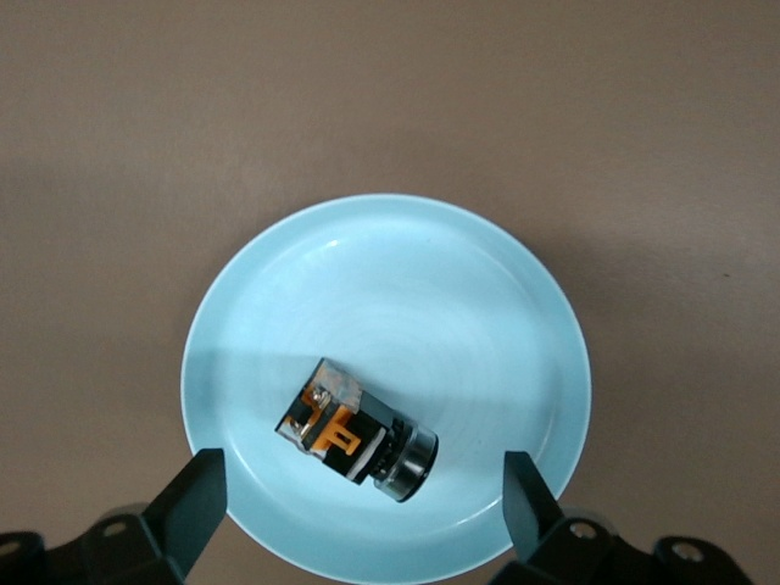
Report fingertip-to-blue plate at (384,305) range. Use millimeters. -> 83
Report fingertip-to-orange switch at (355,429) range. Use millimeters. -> 37
